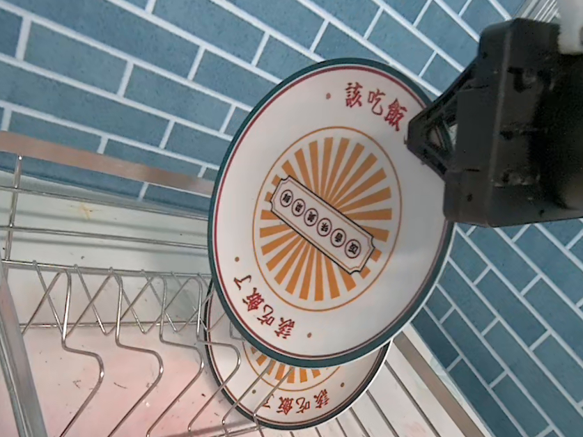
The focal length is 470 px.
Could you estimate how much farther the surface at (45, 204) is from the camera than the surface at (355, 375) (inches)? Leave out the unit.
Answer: 5.7
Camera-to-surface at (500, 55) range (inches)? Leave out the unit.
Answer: 6.7
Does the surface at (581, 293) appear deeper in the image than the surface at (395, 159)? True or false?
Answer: true
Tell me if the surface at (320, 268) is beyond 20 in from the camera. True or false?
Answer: false
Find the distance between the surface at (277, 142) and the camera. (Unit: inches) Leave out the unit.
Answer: 13.5
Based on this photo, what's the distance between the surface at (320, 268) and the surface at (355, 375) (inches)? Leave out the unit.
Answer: 3.3
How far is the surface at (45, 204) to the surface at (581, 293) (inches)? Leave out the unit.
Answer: 25.8
